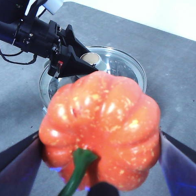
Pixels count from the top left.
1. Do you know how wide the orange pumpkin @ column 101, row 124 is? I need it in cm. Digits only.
6.8
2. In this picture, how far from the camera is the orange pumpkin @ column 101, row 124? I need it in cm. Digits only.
9.7
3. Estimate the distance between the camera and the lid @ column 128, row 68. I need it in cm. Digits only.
46.9
